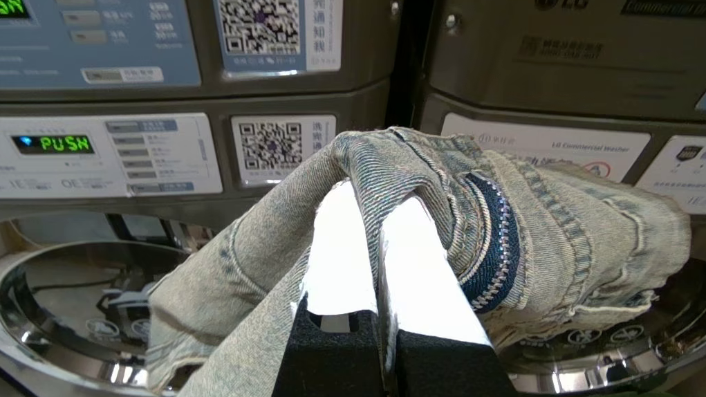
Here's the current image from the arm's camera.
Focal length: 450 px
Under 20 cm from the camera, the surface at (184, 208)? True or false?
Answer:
False.
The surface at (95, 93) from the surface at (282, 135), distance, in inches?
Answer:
roughly 6.5 in
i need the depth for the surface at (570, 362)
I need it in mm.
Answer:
Roughly 841 mm.
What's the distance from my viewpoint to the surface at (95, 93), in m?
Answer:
Estimated at 0.373 m.
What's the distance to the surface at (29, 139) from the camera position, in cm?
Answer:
Approximately 40.3 cm.
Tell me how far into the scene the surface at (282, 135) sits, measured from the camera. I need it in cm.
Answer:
I'd estimate 44.2 cm.
